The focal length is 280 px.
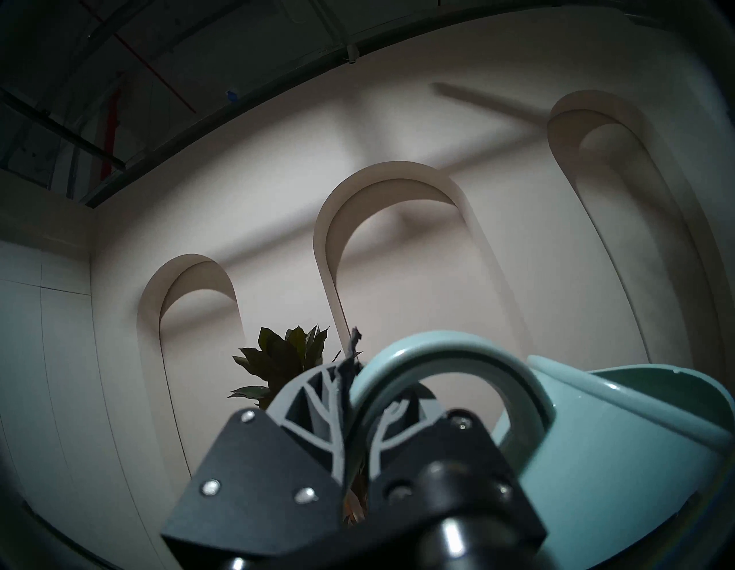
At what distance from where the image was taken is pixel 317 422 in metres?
0.083

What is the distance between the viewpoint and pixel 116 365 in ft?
5.730

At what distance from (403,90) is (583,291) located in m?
1.504

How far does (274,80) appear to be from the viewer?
1.792 m

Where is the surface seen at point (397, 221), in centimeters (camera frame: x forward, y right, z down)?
(164.8, 18.8, -38.8)

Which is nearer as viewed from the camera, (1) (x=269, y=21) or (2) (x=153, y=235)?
(2) (x=153, y=235)

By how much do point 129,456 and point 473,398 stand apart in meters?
2.397

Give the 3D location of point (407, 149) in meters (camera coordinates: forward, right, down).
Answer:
(1.499, 0.232, -0.756)

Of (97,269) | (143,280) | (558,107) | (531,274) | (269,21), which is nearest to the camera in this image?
(531,274)

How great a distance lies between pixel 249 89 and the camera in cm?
182.5

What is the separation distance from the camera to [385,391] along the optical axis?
0.095 meters

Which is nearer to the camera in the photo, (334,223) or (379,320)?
(379,320)

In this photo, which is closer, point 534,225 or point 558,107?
point 534,225

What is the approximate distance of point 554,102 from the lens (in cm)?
136.6

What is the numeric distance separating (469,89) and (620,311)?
144.5 centimetres

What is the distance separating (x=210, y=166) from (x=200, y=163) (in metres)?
0.109

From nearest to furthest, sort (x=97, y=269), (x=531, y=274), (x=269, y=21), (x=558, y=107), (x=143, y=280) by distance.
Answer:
(x=531, y=274) → (x=558, y=107) → (x=143, y=280) → (x=97, y=269) → (x=269, y=21)

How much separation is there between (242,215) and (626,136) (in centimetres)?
253.5

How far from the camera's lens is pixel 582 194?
1452mm

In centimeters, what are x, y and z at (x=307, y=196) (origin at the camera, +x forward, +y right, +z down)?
(158.6, -34.1, -51.7)

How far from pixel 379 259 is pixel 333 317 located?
0.449 meters

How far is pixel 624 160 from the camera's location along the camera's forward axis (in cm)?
141.5

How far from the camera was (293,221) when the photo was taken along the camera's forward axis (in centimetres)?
157.6
